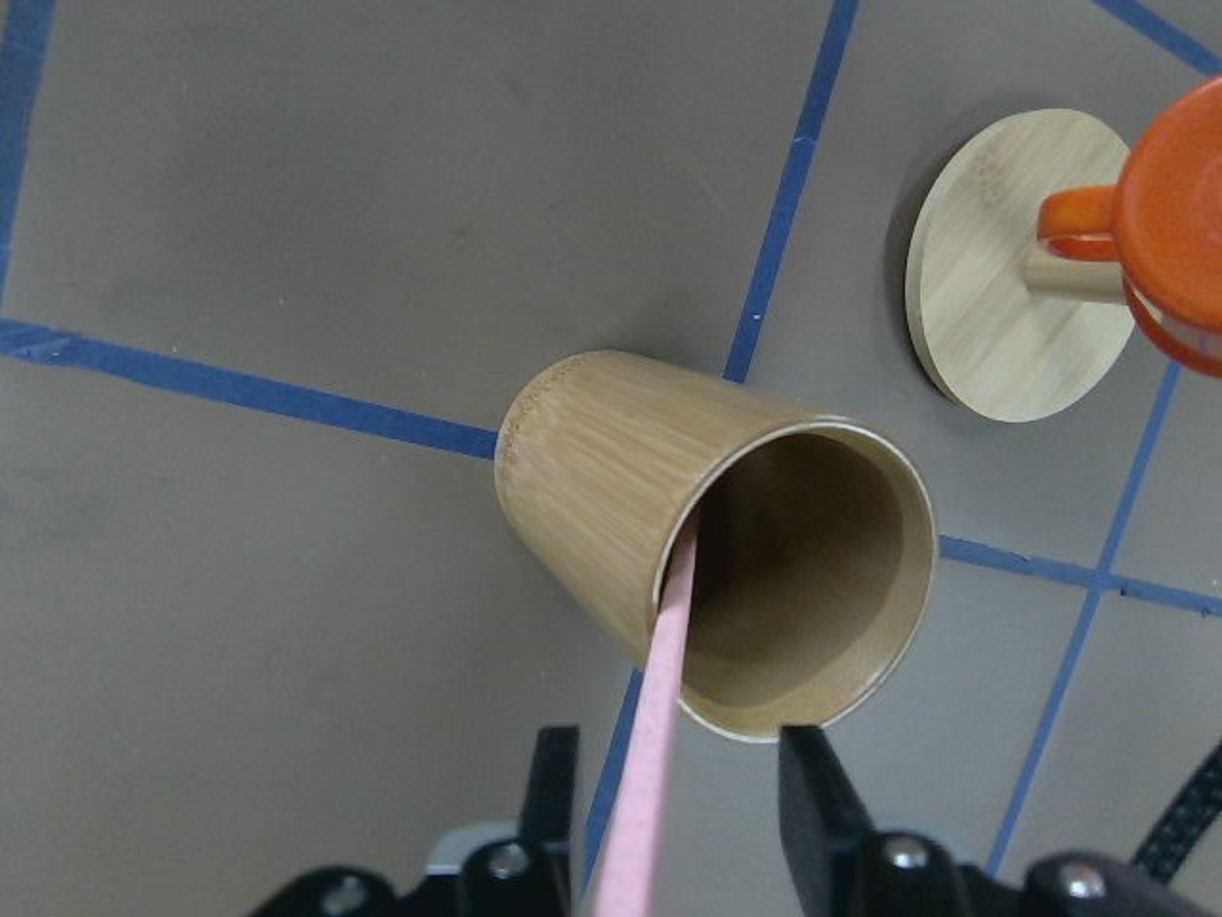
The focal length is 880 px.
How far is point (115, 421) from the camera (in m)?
0.259
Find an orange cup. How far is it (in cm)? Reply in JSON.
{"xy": [1175, 230], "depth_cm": 21.8}
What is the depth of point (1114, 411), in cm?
41.7
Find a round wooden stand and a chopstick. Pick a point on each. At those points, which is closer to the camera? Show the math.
Round wooden stand: pixel (993, 268), depth ~ 35.6 cm
Chopstick: pixel (659, 709), depth ~ 16.0 cm
Comparison: 16.0 < 35.6
Closer: chopstick
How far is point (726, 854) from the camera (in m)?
0.389
